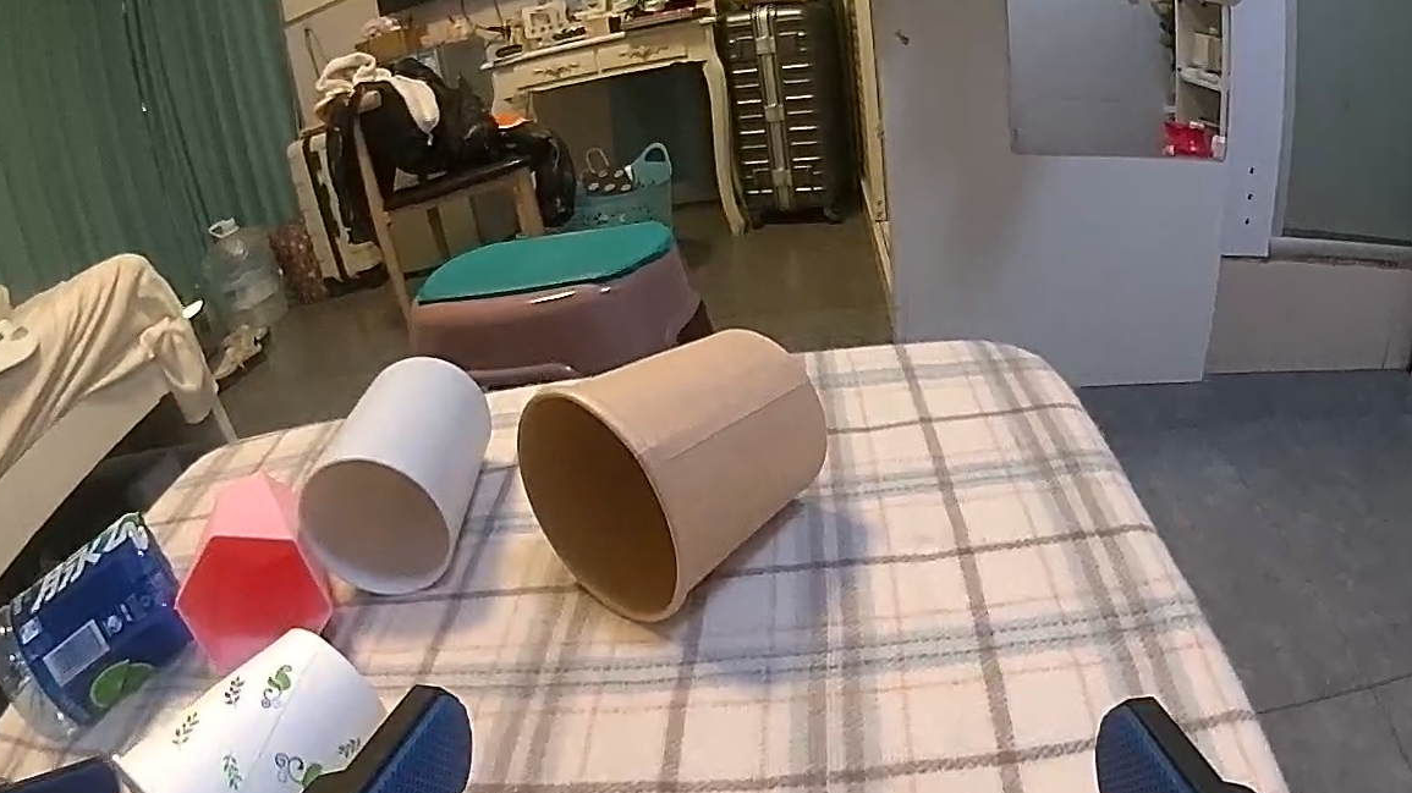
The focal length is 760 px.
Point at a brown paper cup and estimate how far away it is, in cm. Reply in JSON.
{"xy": [666, 478], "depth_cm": 22.3}
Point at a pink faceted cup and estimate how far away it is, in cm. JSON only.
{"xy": [257, 588], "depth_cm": 24.3}
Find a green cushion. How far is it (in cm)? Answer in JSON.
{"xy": [549, 259], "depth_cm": 79.8}
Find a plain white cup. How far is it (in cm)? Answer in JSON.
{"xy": [397, 478], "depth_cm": 26.4}
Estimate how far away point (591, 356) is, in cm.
73.9
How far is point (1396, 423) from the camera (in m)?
1.14
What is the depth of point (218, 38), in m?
2.23
